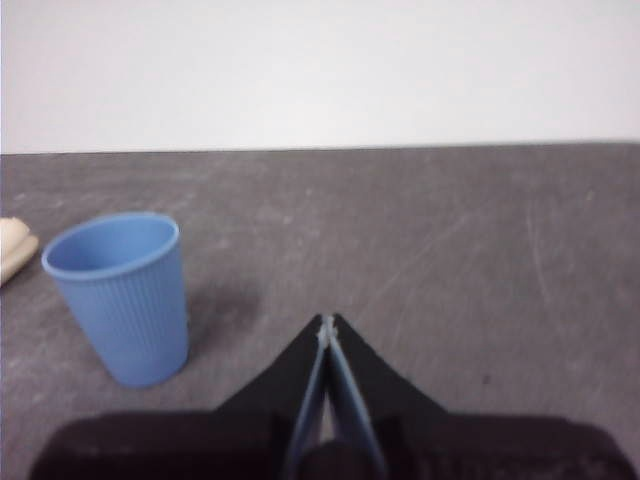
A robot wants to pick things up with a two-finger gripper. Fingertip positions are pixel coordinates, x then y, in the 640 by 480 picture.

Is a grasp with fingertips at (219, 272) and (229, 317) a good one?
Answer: No

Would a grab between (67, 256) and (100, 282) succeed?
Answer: Yes

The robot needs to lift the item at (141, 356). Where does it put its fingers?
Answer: [[45, 297], [190, 253]]

